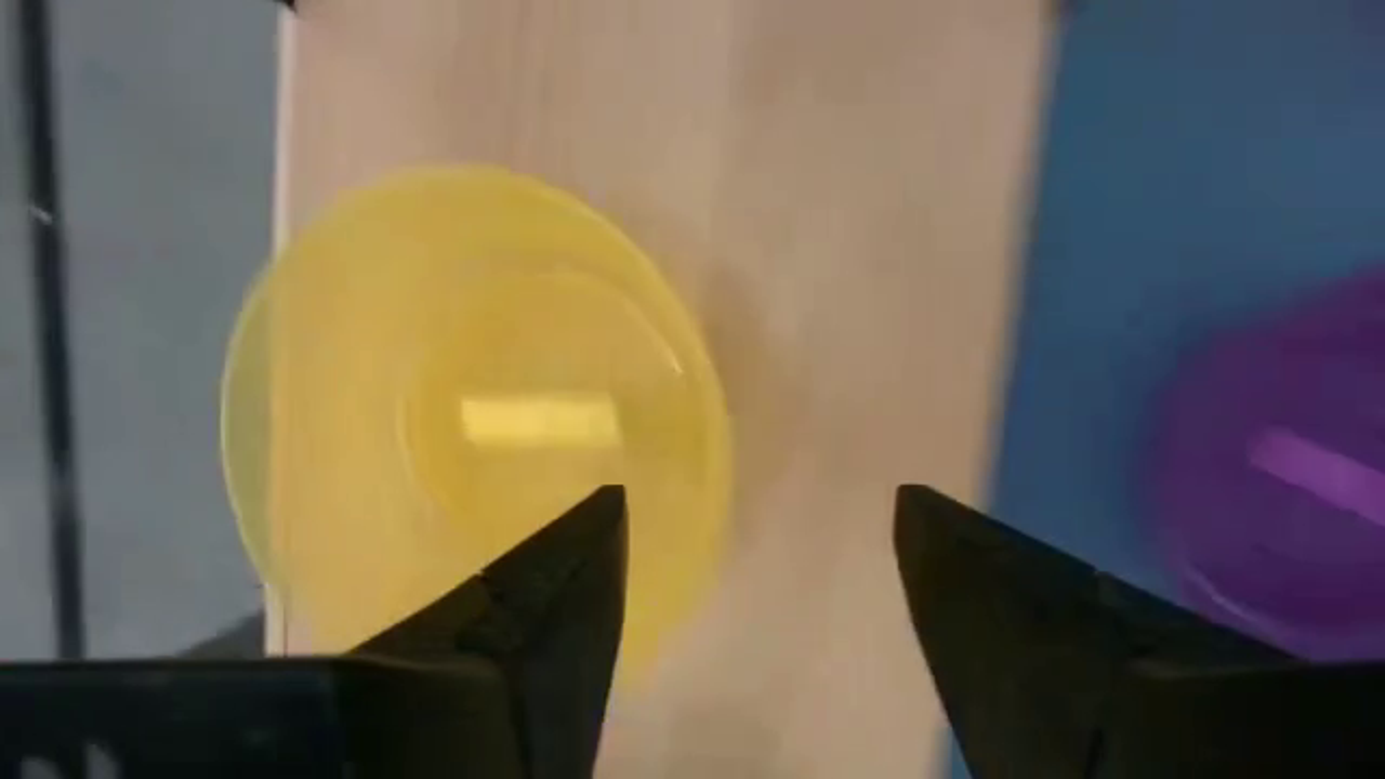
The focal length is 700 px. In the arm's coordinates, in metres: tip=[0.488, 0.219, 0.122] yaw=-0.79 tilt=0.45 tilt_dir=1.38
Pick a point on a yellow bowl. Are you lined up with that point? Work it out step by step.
Yellow bowl: pixel (479, 433)
Going straight down, the gripper lands at: (813, 476)
Error right in the picture ≈ -0.096 m
Error up in the picture ≈ 0.010 m
Picture right, in the arm's axes = (cos(yaw), sin(yaw)) = (cos(-0.79), sin(-0.79)) = (0.704, -0.710)
Picture up, in the arm's axes = (-sin(yaw), cos(yaw)) = (0.710, 0.704)
Move = error right * picture right + error up * picture up = -0.096 * (0.704, -0.710) + 0.010 * (0.710, 0.704) = (-0.060, 0.075) m
New position = tip + move = (0.488, 0.219) + (-0.060, 0.075) = (0.428, 0.294) m
Length of the move = sqrt((-0.060)^2 + 0.075^2) = 0.096 m
Lined up (within 0.02 m)? 0.096 >= 0.02, so no
